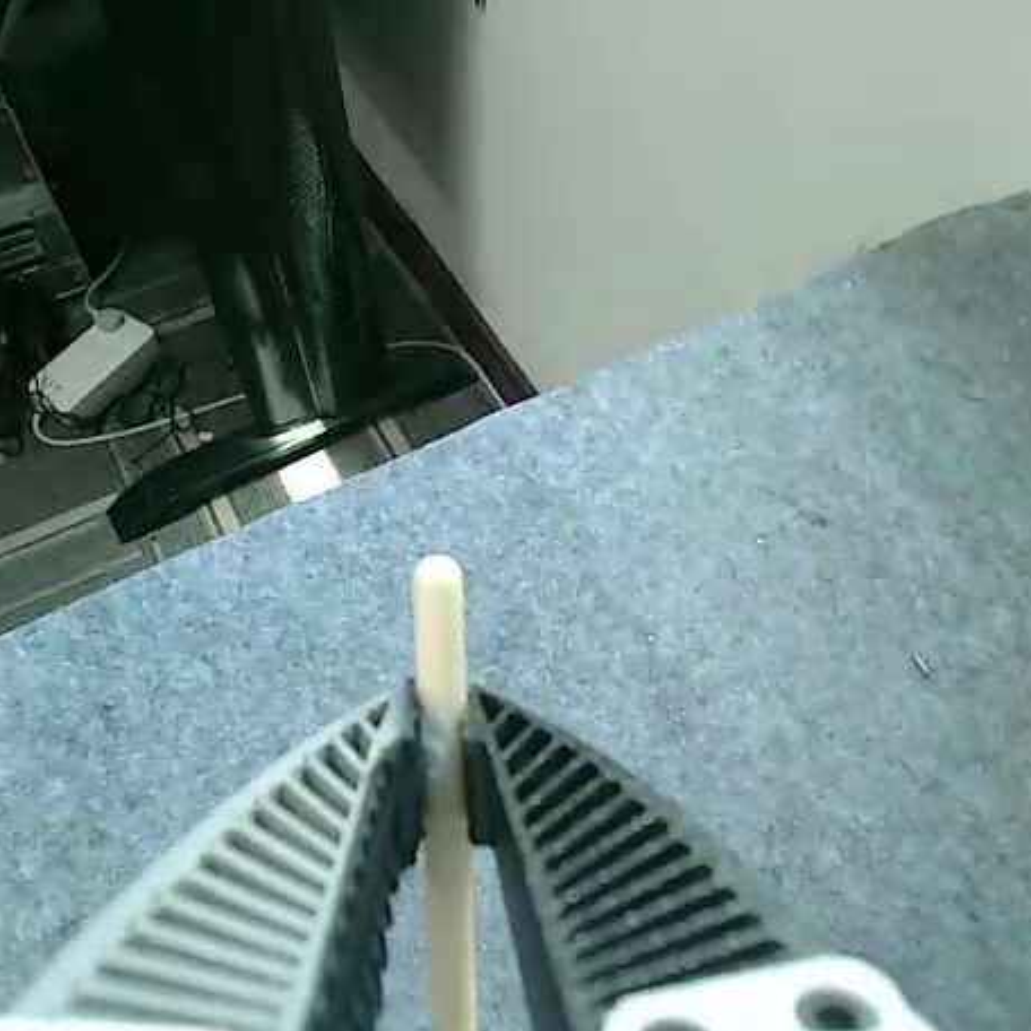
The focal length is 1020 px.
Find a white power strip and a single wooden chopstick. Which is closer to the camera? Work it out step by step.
White power strip: at (96, 365), depth ≈ 137.9 cm
Single wooden chopstick: at (439, 613), depth ≈ 12.5 cm
Depths: 12.5 < 137.9
Closer to the camera: single wooden chopstick
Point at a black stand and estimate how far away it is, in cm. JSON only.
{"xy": [258, 227], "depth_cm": 106.8}
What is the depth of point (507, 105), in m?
1.071
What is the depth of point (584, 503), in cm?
43.9
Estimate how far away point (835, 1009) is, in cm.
7.8
